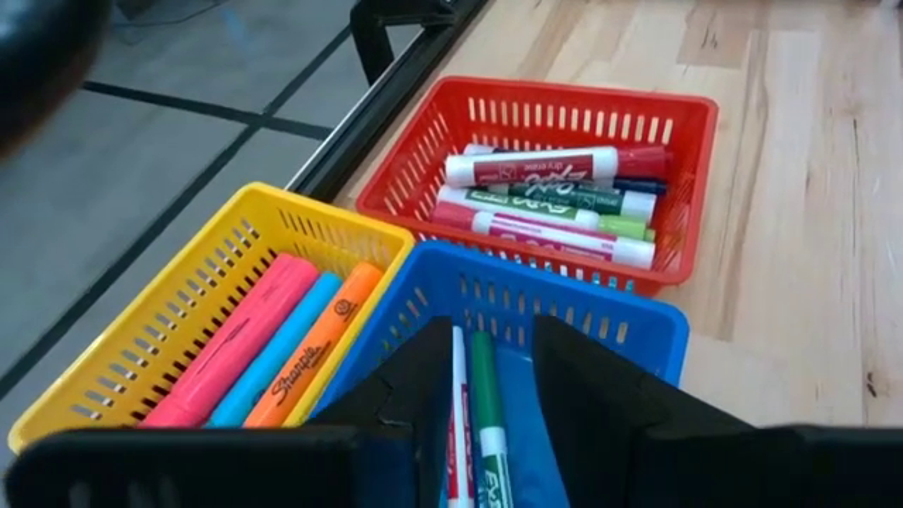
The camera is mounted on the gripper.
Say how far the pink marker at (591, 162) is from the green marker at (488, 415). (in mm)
140 mm
